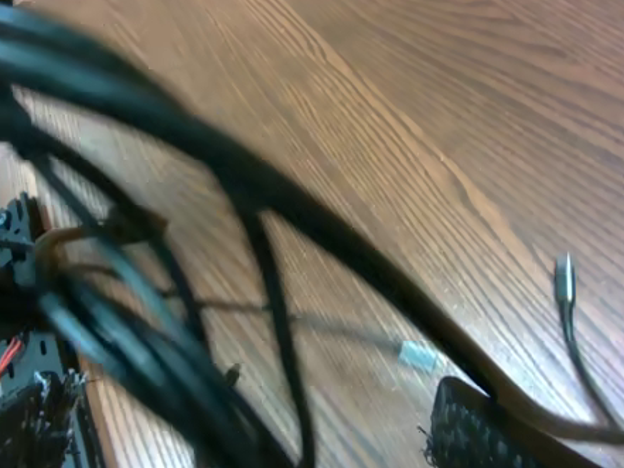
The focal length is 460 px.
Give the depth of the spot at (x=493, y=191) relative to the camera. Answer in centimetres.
35.1 centimetres.
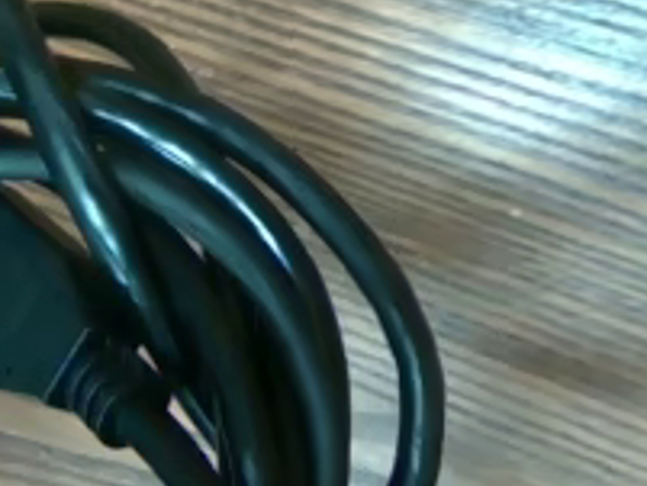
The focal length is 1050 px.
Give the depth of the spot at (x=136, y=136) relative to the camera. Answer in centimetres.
10.7 centimetres.
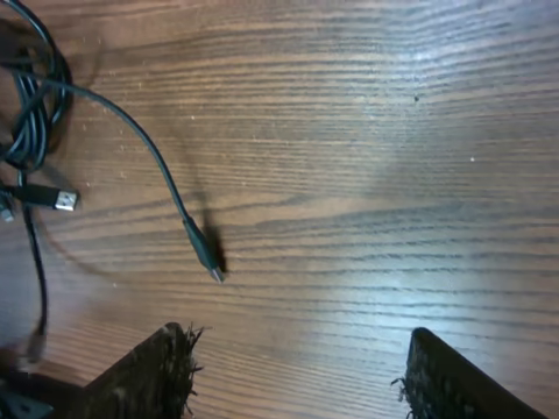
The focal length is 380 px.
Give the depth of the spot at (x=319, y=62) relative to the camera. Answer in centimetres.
19.0 centimetres.
